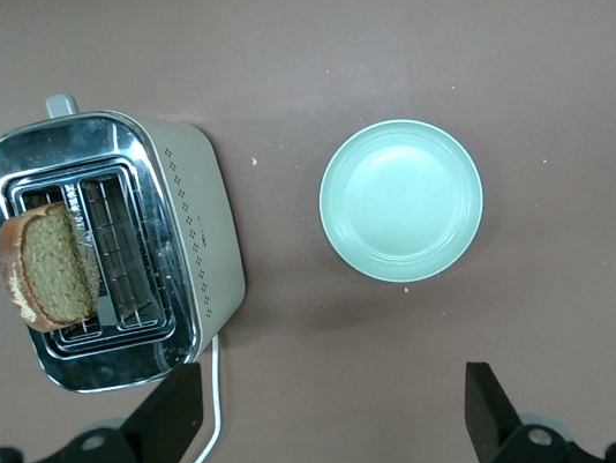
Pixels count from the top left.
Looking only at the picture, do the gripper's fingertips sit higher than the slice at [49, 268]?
No.

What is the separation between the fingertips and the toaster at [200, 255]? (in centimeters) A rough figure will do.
About 30 cm.

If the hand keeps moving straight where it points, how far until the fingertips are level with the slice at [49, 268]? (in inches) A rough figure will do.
Approx. 8 in.

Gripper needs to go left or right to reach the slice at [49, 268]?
Going by the photo, left.

